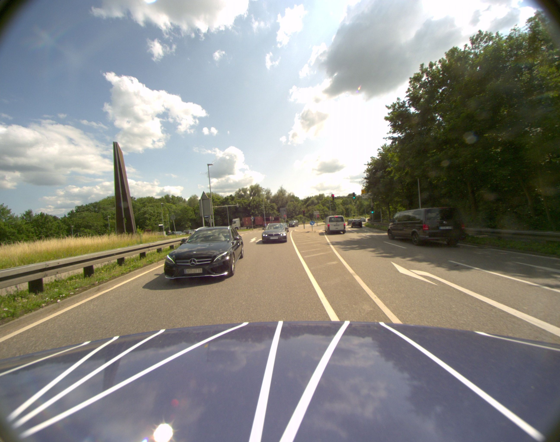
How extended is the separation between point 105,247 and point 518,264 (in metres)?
22.3

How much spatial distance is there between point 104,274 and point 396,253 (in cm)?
1129

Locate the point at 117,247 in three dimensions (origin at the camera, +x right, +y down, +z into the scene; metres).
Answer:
(-12.89, 1.91, 15.46)

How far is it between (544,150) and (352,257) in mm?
9416

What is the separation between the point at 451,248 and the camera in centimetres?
989

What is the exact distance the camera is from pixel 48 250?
36.0ft

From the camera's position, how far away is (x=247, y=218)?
62.0 m

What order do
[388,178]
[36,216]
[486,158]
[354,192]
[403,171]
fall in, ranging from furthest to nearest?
[36,216] > [354,192] > [388,178] > [403,171] > [486,158]

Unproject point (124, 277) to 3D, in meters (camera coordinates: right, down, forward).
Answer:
(-4.86, 1.67, 6.09)

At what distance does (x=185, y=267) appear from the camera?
5.07 meters

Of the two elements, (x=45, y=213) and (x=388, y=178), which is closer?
(x=388, y=178)

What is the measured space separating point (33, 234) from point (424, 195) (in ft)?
296

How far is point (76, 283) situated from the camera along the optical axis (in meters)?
5.18

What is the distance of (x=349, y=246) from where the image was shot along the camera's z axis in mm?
11730

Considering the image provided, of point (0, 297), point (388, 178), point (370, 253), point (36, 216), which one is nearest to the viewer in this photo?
point (0, 297)

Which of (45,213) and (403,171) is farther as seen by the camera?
(45,213)

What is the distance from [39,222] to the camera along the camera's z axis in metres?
60.3

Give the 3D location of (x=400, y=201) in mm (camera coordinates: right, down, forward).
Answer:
(16184, -2964, 26685)

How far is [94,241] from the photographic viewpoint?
13858 millimetres

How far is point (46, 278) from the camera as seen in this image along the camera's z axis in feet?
13.7

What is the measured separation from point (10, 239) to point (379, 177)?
8266 cm

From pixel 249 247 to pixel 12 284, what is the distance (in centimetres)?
1021

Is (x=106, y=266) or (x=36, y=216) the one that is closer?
(x=106, y=266)
